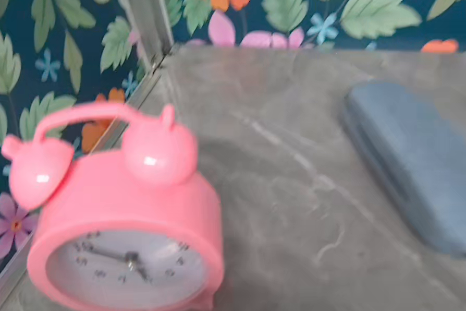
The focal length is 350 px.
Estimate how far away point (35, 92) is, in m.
0.339
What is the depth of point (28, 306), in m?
0.263
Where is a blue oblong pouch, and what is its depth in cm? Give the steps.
Position in the image: (454, 202)
Endpoints: (393, 202), (464, 141)
Apparent size = √((464 - 393)² + (202 - 141)²) = 94 px
True size ≈ 6.3 cm
Depth = focal length · true size / apparent size = 350 · 6.3 / 94 = 23.5 cm
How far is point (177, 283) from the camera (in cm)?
22.2
